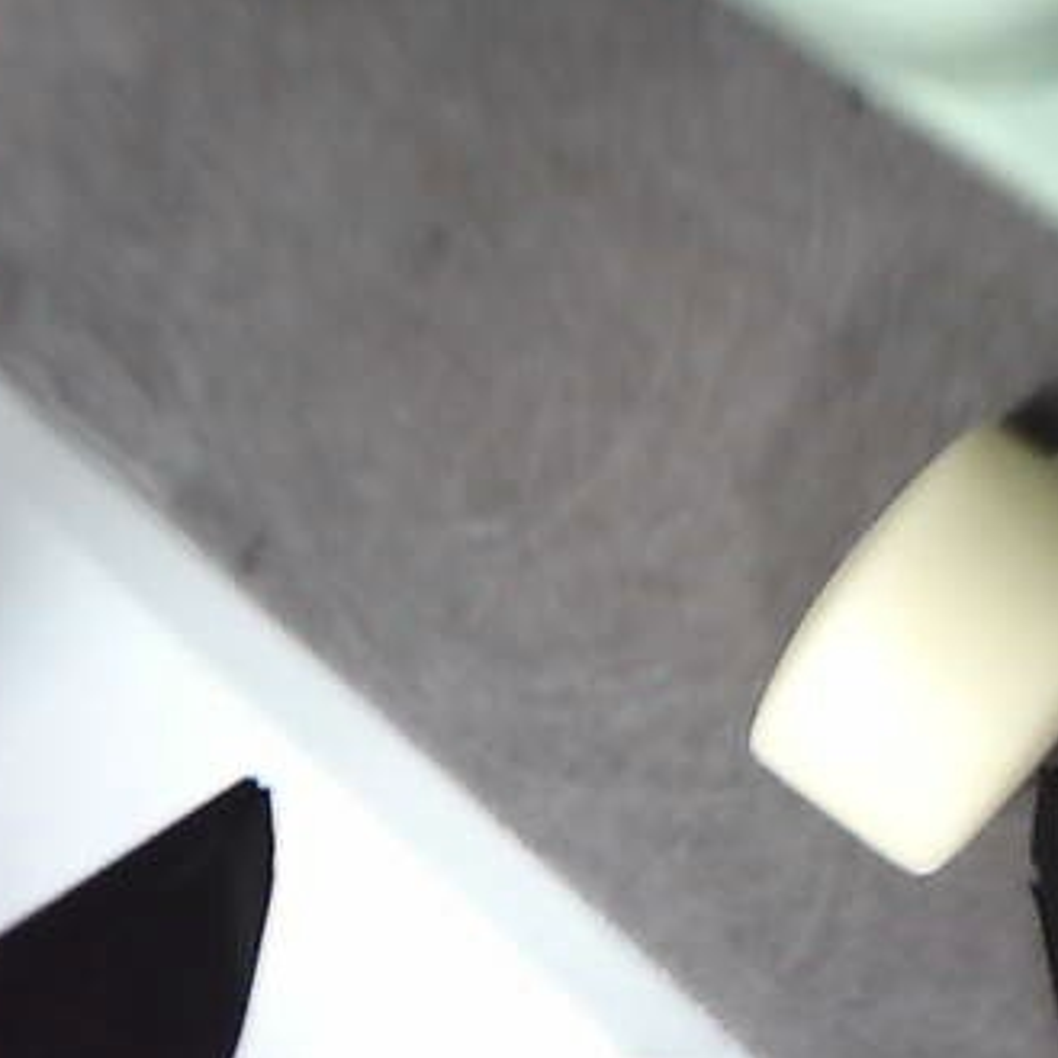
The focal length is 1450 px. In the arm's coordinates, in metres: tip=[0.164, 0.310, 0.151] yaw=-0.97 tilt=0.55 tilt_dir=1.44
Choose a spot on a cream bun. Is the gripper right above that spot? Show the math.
Cream bun: at (950, 641)
Spot straight below the gripper: (907, 682)
Error right in the image: about 0.005 m
Error up in the image: about 0.006 m
Image right, in the arm's axes = (cos(yaw), sin(yaw)) = (cos(-0.97), sin(-0.97)) = (0.565, -0.825)
Image up, in the arm's axes = (-sin(yaw), cos(yaw)) = (0.825, 0.565)
Move = error right * image right + error up * image up = 0.005 * (0.565, -0.825) + 0.006 * (0.825, 0.565) = (0.008, -0.001) m
Target = tip + move = (0.164, 0.310) + (0.008, -0.001) = (0.172, 0.309) m
Distance to move = sqrt(0.008^2 + (-0.001)^2) = 0.008 m
Lined up (within 0.02 m)? 0.008 < 0.02, so yes
